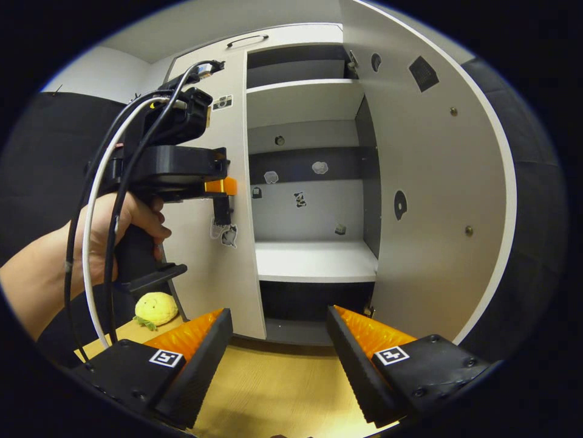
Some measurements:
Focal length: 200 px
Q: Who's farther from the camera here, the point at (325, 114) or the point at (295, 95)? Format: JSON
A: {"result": "point at (325, 114)"}
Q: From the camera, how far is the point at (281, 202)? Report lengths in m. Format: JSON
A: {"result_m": 0.653}
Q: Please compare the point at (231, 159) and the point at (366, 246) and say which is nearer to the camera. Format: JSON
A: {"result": "point at (231, 159)"}
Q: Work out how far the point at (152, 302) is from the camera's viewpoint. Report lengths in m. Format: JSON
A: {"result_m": 0.440}
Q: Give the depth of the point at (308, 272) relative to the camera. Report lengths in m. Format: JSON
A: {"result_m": 0.377}
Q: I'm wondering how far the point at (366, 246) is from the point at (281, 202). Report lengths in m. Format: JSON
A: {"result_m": 0.319}
